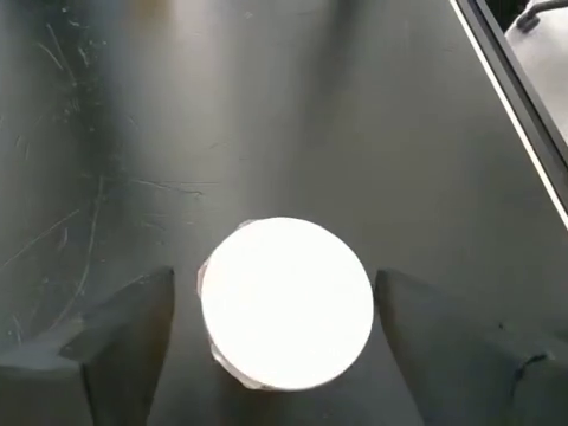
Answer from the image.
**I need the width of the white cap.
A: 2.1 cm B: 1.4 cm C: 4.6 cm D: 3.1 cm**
C: 4.6 cm

